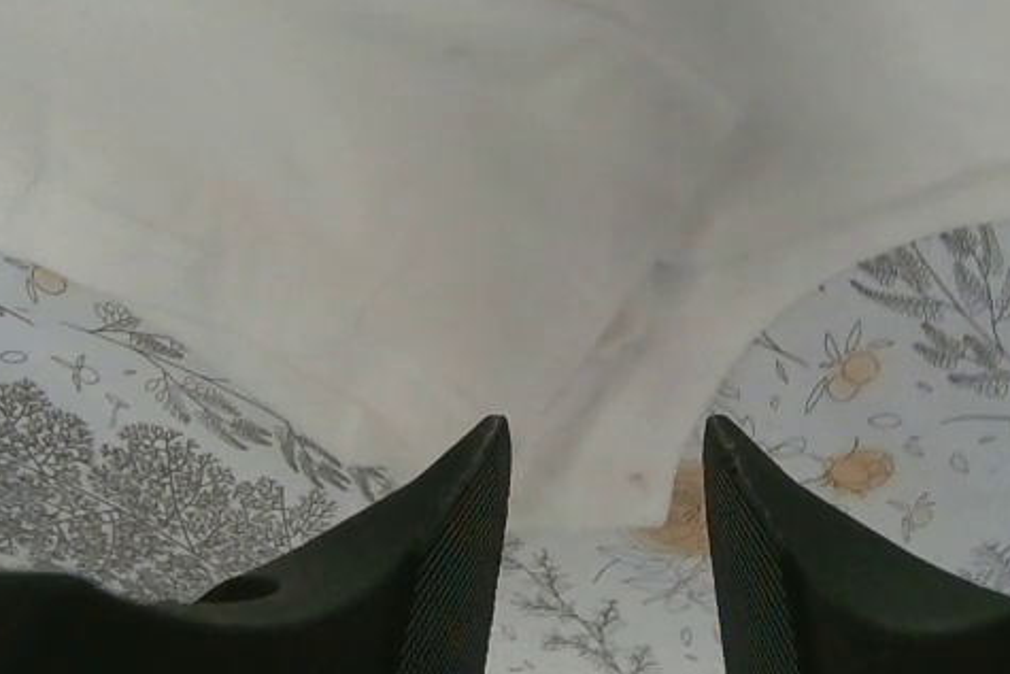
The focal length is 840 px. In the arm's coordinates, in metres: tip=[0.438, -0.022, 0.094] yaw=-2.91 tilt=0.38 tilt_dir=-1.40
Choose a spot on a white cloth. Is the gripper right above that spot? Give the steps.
White cloth: at (453, 113)
Going straight down, the gripper lands at: (601, 253)
Offset right in the picture ≈ -0.035 m
Offset up in the picture ≈ 0.038 m
Picture right, in the arm's axes = (cos(yaw), sin(yaw)) = (cos(-2.91), sin(-2.91)) = (-0.973, -0.230)
Picture up, in the arm's axes = (-sin(yaw), cos(yaw)) = (0.230, -0.973)
Move = offset right × picture right + offset up × picture up = -0.035 × (-0.973, -0.230) + 0.038 × (0.230, -0.973) = (0.043, -0.029) m
New position = tip + move = (0.438, -0.022) + (0.043, -0.029) = (0.481, -0.051) m
Distance to move = √(0.043² + (-0.029)²) = 0.052 m
Lined up (within 0.02 m)? 0.052 ≥ 0.02, so no
